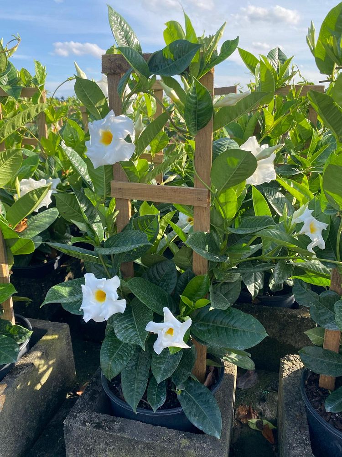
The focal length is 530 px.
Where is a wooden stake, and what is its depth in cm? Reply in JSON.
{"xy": [201, 210], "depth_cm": 101.6}
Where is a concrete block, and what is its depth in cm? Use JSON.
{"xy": [278, 333], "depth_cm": 150.9}
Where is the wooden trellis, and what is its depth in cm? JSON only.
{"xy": [161, 191], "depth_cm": 101.5}
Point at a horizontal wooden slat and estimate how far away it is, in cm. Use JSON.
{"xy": [160, 193], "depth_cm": 101.7}
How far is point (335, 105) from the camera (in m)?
0.958
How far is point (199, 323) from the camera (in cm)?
108.6
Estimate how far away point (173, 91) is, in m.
1.020
